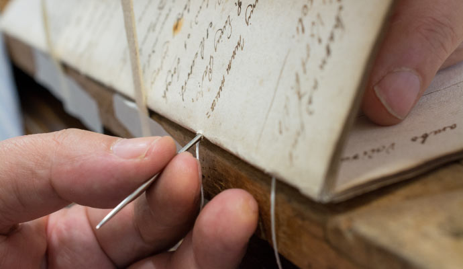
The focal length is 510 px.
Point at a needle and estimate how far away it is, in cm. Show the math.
Pixel: (143, 186)
Edges: (96, 228), (201, 135)
Size in the image = √((201 − 96)² + (228 − 135)²) = 140 px
Physical size ≈ 4.3 cm
Distance from the camera = focal length × physical size ÷ size in the image = 510 × 4.3 ÷ 140 = 15.7 cm
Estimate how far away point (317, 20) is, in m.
0.14
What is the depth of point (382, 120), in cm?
15.6
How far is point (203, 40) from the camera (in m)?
0.17
